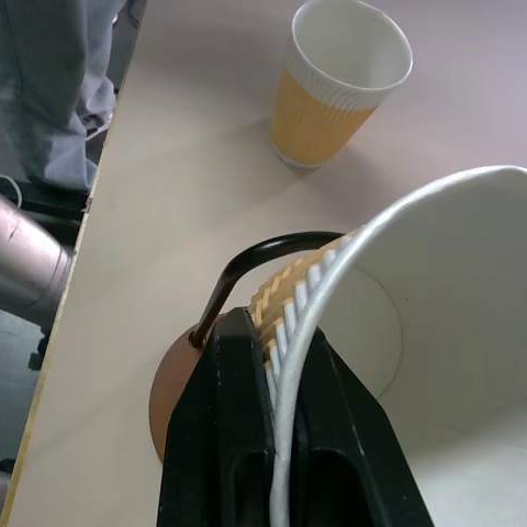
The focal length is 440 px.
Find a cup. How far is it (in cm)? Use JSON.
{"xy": [349, 54], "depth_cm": 27.7}
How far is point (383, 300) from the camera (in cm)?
13.5
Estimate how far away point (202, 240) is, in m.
0.278
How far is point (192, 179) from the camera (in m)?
0.294
